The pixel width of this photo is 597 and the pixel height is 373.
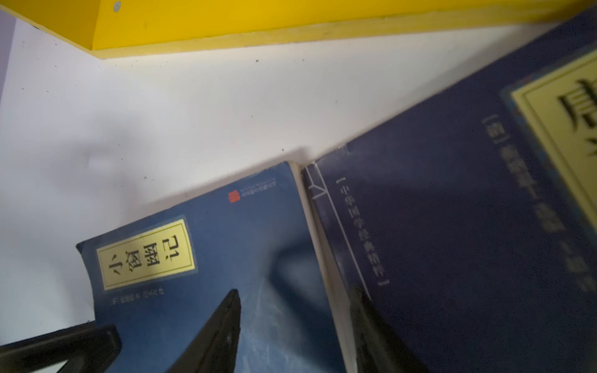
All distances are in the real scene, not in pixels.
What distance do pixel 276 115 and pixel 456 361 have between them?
0.139m

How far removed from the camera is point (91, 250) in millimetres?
166

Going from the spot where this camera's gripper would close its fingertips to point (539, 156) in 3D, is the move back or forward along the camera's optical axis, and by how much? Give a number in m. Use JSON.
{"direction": "back", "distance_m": 0.018}

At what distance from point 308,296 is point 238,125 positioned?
105 millimetres

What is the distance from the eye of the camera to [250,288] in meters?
0.120

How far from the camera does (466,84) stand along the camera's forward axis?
8.7 cm

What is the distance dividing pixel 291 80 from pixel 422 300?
0.412ft

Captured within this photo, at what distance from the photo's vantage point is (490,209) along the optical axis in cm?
8.3

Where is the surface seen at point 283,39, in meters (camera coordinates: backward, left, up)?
(-0.128, 0.005, 0.082)

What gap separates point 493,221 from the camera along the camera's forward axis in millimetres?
83

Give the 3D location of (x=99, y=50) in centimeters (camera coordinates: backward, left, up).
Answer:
(-19.6, 18.1, 11.5)

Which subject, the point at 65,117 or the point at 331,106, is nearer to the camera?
the point at 331,106

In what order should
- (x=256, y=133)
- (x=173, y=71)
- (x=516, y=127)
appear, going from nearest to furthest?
(x=516, y=127) → (x=256, y=133) → (x=173, y=71)

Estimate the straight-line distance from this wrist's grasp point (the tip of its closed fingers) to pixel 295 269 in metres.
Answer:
0.018

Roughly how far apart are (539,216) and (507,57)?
58mm

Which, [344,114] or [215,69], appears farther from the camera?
[215,69]

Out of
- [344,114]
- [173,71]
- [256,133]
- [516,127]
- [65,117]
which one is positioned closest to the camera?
[516,127]

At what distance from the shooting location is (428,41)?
0.100 meters

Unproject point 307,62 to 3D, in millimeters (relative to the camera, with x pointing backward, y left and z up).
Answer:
(-124, -9, 66)

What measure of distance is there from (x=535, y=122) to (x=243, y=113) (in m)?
0.138

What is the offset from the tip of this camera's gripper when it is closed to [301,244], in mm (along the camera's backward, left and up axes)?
(-17, -4, 19)

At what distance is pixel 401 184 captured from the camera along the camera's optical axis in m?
0.096

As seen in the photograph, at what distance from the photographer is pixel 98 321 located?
161 millimetres

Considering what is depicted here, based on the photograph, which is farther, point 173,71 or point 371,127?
point 173,71

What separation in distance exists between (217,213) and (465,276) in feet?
0.416

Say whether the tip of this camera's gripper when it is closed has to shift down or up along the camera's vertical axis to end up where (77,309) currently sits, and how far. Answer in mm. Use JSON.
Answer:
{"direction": "down", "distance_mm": 62}

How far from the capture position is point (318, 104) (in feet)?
0.393
